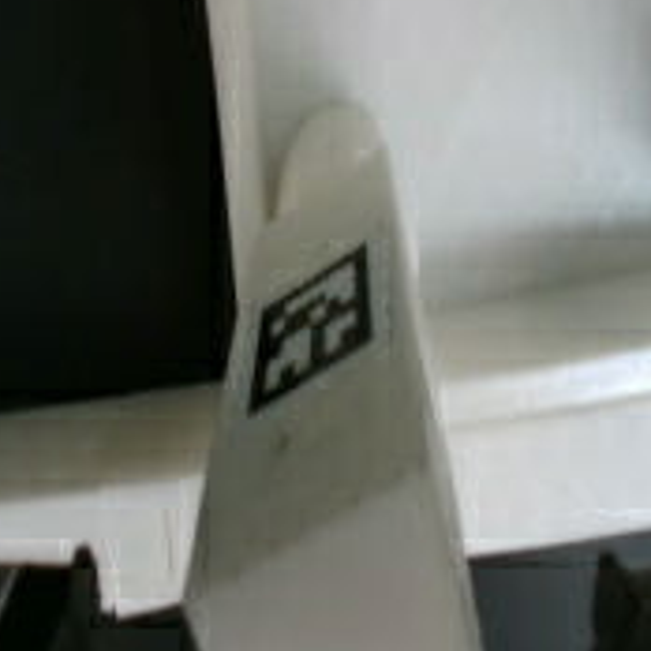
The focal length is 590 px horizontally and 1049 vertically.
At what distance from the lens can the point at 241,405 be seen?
3.08 inches

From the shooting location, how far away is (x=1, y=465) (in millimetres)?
156

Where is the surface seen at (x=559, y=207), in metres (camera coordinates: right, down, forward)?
(0.061, -0.017, 0.157)

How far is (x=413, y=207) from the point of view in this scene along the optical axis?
15.6cm

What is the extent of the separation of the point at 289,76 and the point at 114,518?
0.075m

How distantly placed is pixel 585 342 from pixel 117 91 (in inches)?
4.77

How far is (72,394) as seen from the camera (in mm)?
169

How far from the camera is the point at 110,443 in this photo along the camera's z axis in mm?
158

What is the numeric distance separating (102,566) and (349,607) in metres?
0.096

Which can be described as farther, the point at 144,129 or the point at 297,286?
the point at 144,129

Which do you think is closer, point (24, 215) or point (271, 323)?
point (271, 323)

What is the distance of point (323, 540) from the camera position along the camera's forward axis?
69mm

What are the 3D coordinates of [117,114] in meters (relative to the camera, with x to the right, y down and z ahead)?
(-0.054, -0.031, 0.151)

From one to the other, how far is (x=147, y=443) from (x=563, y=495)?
0.104 m

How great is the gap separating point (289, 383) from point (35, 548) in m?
0.098

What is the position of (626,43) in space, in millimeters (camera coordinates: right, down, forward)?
(75, -39, 149)

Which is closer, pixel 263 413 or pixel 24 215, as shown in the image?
pixel 263 413

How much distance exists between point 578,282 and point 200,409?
10.4 centimetres

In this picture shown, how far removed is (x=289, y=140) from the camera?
0.151 metres

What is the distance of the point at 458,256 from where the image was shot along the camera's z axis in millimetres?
158

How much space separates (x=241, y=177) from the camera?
0.147m
